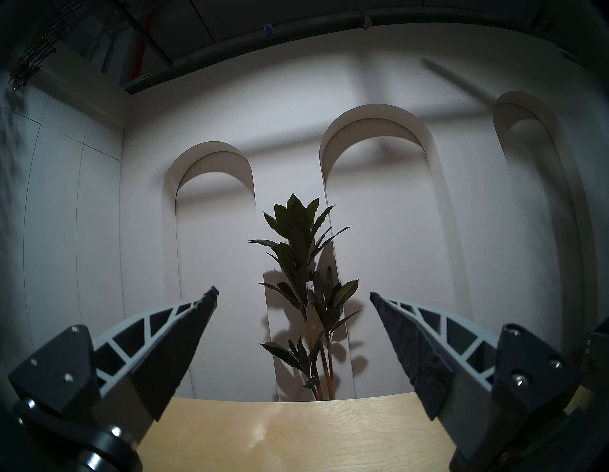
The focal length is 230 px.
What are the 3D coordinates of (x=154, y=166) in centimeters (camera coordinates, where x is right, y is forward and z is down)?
(-118.6, 179.9, -56.5)

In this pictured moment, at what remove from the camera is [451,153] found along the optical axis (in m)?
1.430

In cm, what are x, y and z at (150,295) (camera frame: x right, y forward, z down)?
(-113.3, 166.4, 46.9)

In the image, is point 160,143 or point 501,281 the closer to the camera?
point 501,281

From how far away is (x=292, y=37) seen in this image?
1.806m

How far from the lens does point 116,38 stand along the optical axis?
103.49 inches

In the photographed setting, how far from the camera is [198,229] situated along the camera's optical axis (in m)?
1.875

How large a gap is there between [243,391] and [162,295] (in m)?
0.951

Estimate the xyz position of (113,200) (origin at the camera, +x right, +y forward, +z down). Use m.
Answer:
(-1.522, 1.724, -0.278)

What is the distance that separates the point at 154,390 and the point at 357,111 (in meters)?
1.893

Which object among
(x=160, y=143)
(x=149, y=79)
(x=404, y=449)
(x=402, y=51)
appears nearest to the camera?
(x=404, y=449)

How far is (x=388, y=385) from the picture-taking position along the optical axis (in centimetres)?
149.8

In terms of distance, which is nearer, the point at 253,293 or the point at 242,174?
the point at 253,293

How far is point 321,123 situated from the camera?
5.292 ft

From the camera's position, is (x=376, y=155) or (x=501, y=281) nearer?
(x=501, y=281)

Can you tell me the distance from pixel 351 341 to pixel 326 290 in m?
0.486

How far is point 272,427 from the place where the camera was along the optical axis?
49.1cm

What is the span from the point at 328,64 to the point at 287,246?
1.481 metres

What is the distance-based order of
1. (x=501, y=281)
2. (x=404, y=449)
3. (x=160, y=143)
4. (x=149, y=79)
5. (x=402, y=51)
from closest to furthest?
(x=404, y=449)
(x=501, y=281)
(x=402, y=51)
(x=160, y=143)
(x=149, y=79)

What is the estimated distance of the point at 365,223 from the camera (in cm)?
166.5

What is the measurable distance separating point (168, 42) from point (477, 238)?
4768 mm

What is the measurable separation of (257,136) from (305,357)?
4.959ft

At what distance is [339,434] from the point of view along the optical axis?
0.437 m
